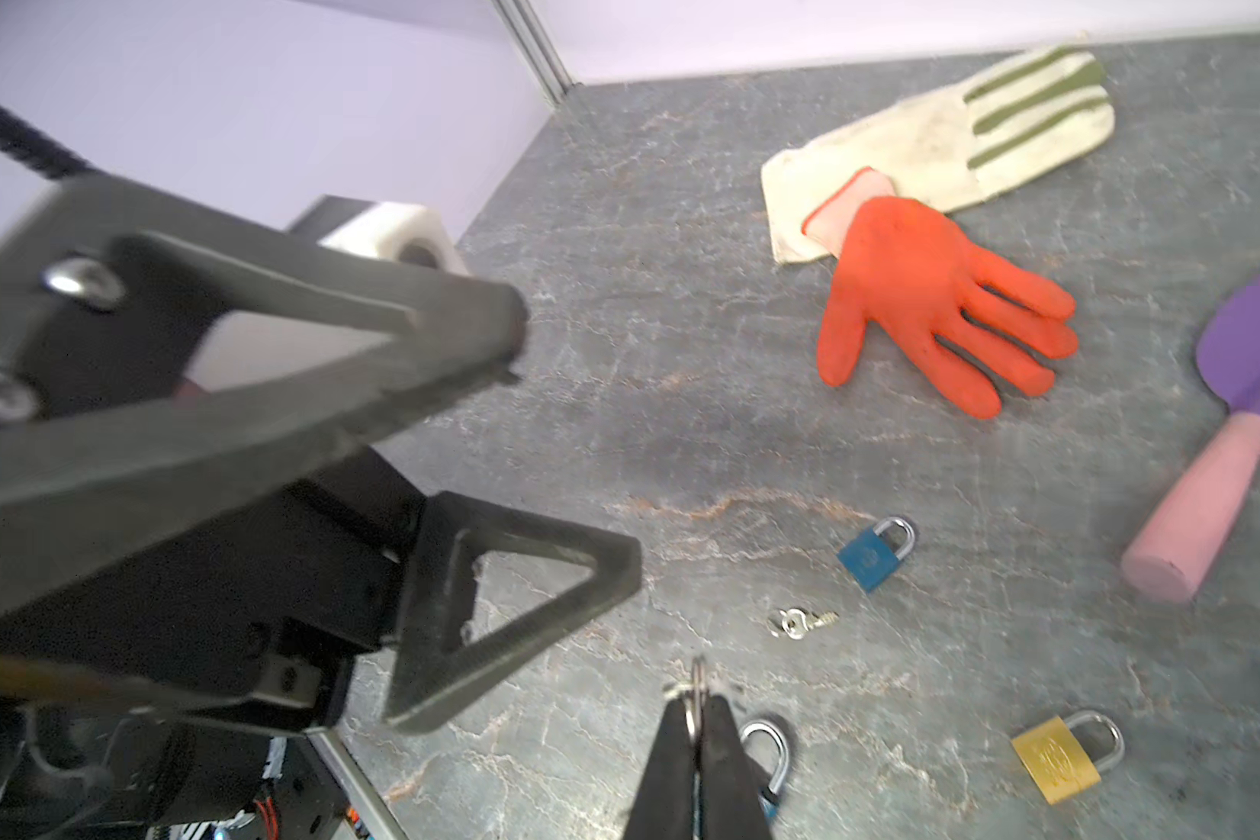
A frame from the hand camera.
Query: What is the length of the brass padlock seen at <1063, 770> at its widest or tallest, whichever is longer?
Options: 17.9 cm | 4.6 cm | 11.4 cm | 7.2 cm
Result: 4.6 cm
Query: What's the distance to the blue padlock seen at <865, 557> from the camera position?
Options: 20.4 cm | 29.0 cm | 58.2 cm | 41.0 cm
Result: 29.0 cm
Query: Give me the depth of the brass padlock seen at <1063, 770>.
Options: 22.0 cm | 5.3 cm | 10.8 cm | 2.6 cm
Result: 22.0 cm
